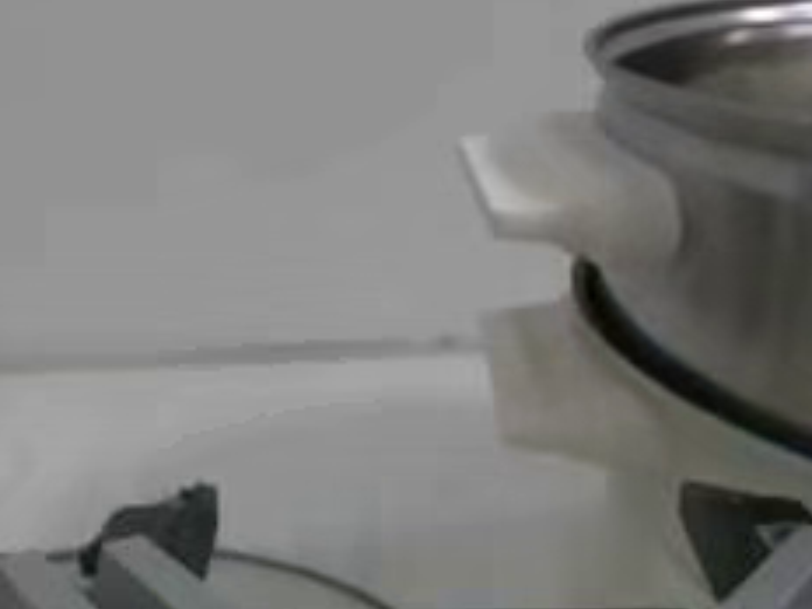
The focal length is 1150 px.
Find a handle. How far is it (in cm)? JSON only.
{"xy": [572, 194], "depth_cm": 27.7}
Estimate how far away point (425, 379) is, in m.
0.632
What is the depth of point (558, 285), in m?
0.666
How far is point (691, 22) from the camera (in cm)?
40.1
